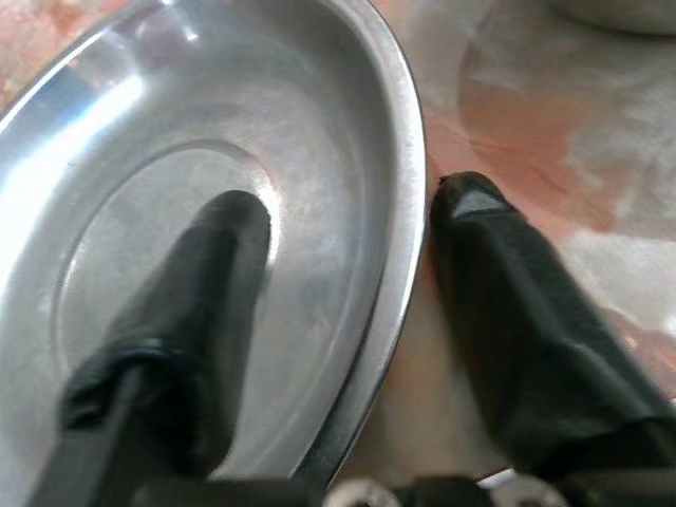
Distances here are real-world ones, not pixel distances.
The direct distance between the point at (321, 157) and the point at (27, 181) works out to 0.123 metres.
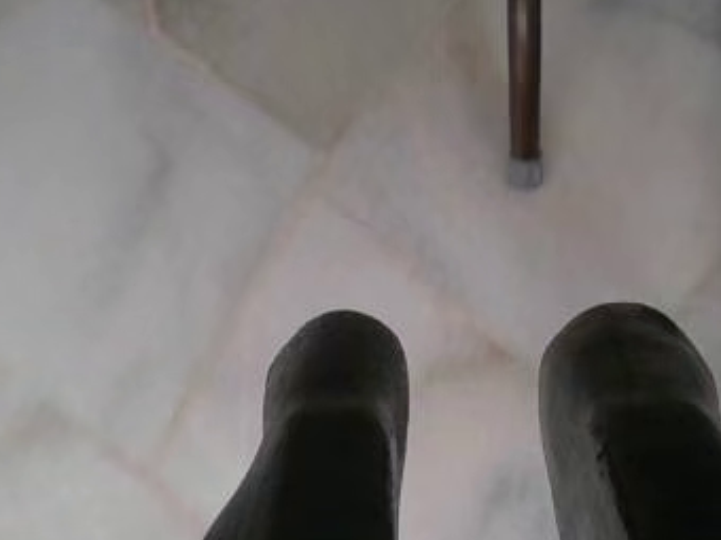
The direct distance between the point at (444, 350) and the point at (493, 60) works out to 0.206 metres.
